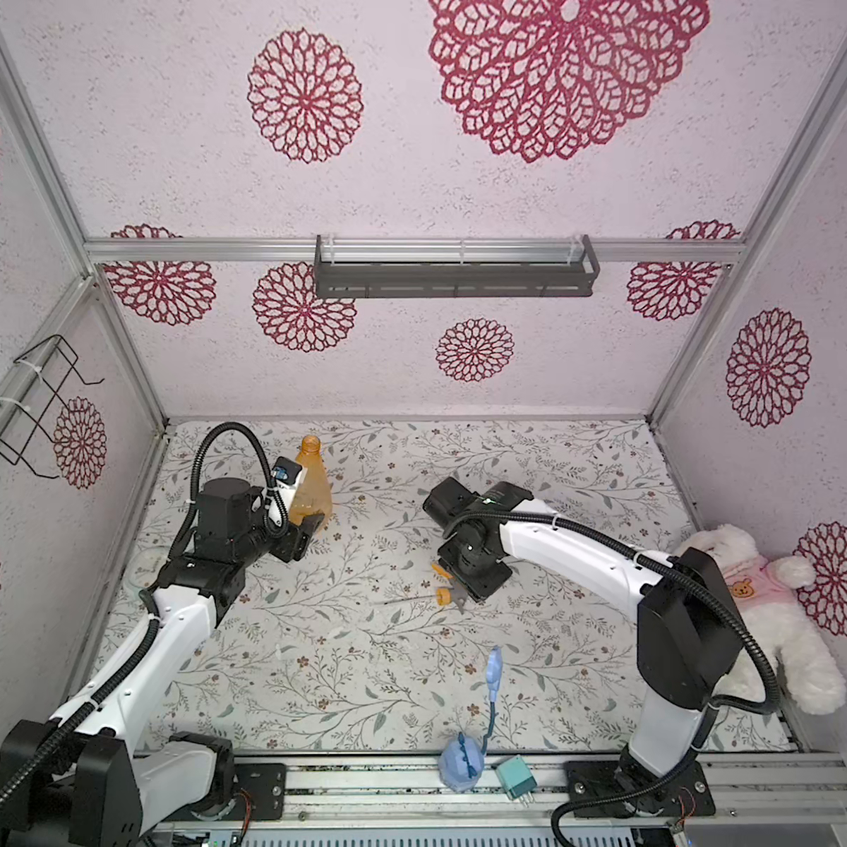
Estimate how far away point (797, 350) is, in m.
0.867
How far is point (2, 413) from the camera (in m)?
0.731
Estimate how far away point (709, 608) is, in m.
0.520
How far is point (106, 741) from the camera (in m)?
0.409
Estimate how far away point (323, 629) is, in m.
0.917
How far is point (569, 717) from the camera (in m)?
0.822
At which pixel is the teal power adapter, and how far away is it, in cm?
(519, 783), 74.3 cm
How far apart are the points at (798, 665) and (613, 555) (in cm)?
49.9
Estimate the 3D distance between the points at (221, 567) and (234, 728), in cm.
35.8
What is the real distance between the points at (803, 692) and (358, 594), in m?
0.692
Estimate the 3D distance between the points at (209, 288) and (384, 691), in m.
0.807
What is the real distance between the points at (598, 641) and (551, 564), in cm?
41.5
